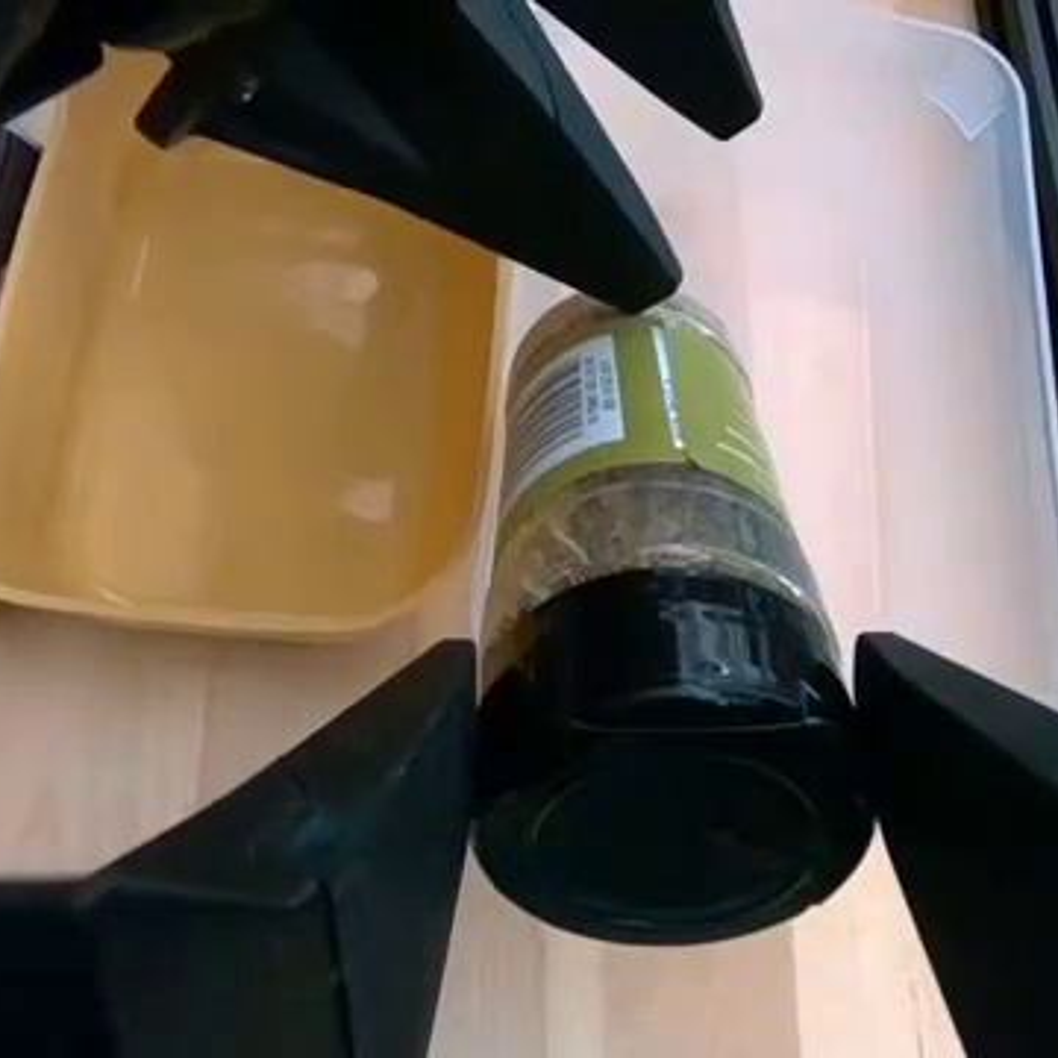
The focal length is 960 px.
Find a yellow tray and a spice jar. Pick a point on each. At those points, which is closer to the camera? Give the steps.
Yellow tray: pixel (216, 480), depth ≈ 23.5 cm
Spice jar: pixel (677, 818), depth ≈ 9.4 cm
Comparison: 9.4 < 23.5
Closer: spice jar
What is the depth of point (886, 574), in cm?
26.6
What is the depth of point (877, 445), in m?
0.28
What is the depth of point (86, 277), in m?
0.23
